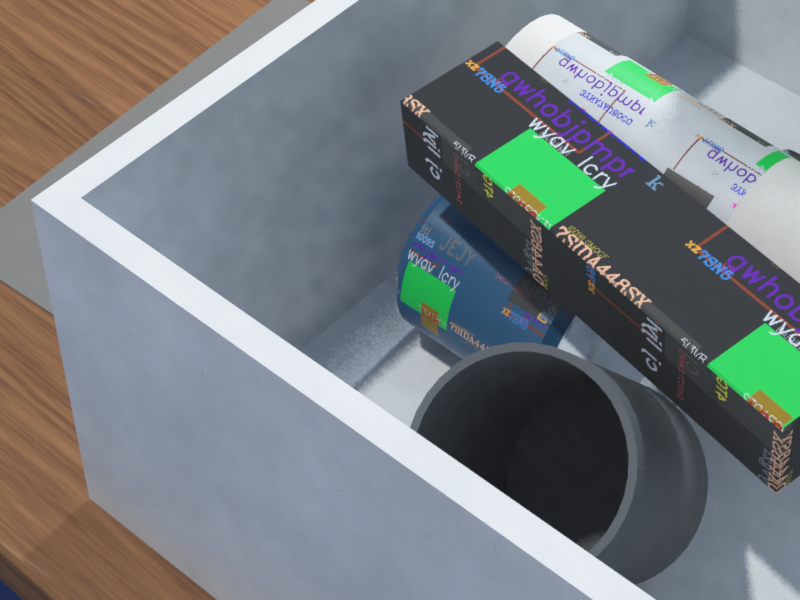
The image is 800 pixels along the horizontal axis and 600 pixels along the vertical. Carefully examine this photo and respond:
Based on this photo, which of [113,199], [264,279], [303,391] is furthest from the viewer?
[264,279]

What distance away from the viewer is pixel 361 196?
31.48 inches

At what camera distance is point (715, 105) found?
0.931 m

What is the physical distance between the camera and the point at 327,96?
29.13 inches

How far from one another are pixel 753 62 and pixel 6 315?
1.241ft

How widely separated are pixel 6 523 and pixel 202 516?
10.5cm

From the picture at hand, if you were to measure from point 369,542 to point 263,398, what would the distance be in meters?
0.058

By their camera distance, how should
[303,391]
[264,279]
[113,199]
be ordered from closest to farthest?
1. [303,391]
2. [113,199]
3. [264,279]

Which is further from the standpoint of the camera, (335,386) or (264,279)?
(264,279)

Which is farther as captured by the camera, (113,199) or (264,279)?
(264,279)

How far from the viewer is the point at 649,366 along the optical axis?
67.4cm

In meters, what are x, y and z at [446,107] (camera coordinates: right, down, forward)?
(0.017, -0.072, 0.722)

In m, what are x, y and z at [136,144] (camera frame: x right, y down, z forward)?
(-0.091, -0.054, 0.670)

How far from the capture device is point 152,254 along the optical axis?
2.084 ft

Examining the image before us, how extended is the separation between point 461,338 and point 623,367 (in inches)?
2.61

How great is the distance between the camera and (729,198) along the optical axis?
726 mm

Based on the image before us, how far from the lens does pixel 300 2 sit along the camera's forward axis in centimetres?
98.4

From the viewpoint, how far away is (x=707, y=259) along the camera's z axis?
66.5 centimetres

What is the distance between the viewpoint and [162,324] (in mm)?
637

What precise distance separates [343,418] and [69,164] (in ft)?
1.174

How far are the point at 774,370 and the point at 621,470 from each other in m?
0.118

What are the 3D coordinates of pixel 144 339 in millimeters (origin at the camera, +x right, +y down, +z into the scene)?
(-86, 13, 654)
